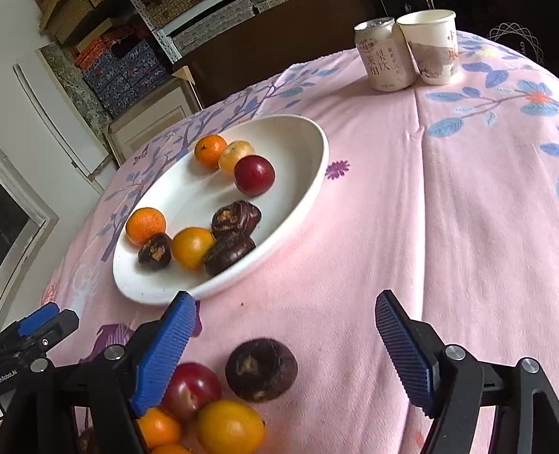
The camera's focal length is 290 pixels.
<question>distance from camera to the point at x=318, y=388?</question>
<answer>14.1 cm, roughly.</answer>
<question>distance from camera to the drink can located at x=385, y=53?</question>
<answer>27.8 cm, roughly.</answer>
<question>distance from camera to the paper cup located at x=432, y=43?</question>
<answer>23.5 cm, roughly.</answer>
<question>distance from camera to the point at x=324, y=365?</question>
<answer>14.9 cm, roughly.</answer>
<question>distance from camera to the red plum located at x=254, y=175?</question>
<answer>25.9 cm, roughly.</answer>
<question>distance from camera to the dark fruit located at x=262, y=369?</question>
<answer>14.3 cm, roughly.</answer>
